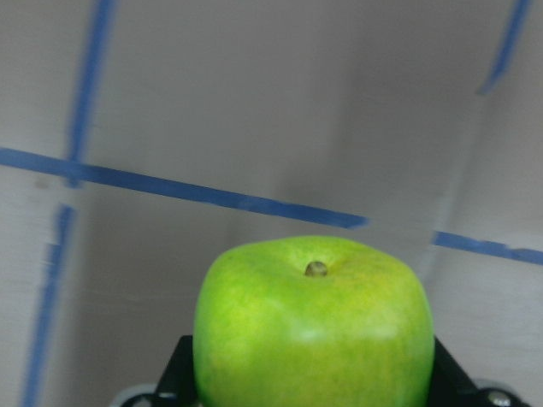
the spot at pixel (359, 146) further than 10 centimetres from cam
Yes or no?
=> Yes.
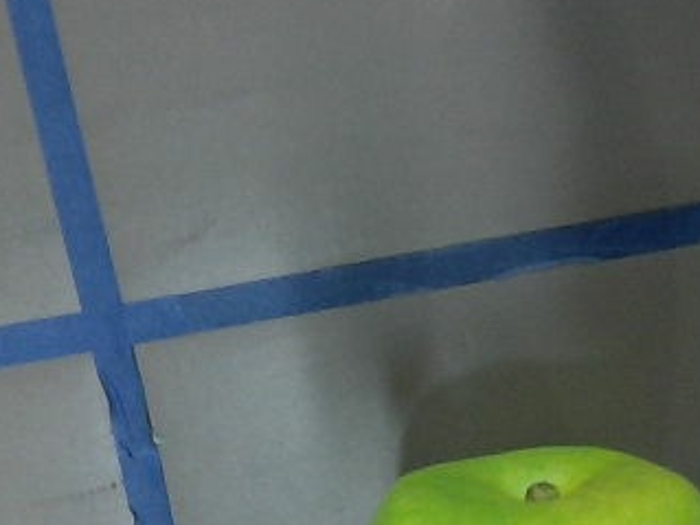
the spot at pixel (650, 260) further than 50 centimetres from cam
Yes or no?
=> No.
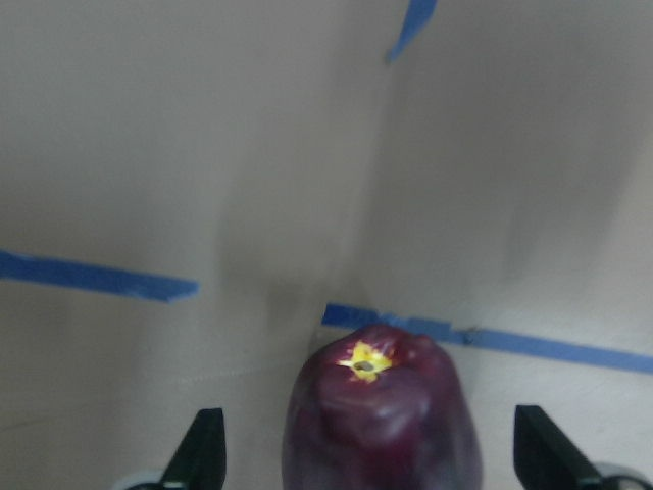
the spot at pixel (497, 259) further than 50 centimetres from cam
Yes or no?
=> No.
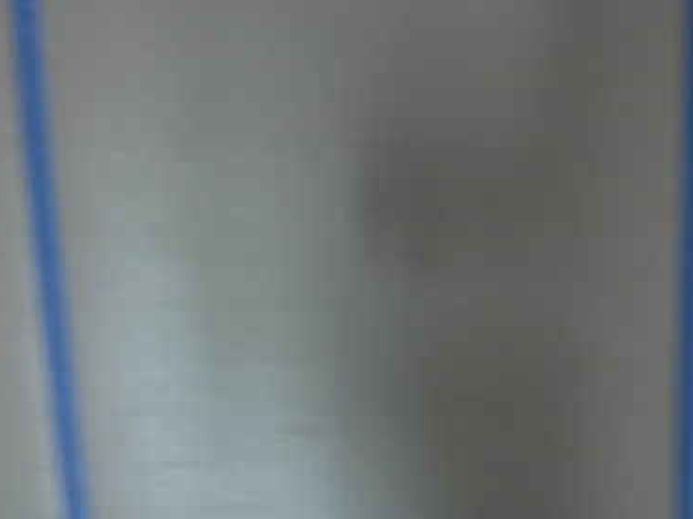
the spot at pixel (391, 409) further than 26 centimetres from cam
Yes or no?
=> Yes.
